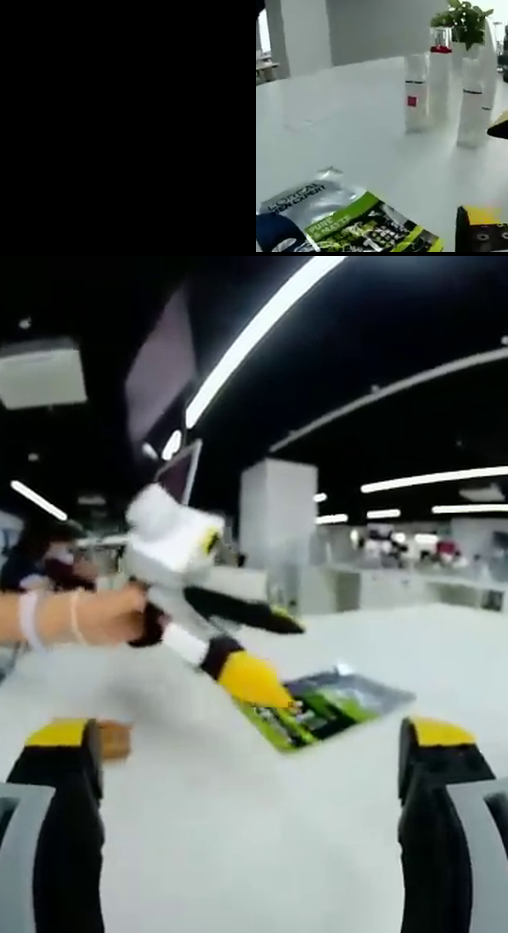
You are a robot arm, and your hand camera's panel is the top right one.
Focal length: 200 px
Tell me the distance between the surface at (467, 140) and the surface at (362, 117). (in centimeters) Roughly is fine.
21 centimeters
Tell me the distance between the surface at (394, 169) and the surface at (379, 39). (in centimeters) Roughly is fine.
299 centimeters
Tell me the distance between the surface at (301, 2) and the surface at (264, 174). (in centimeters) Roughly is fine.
276 centimeters
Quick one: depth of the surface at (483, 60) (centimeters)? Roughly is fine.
23 centimeters
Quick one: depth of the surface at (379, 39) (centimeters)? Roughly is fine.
290 centimeters
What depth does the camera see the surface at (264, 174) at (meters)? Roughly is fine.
0.23 meters
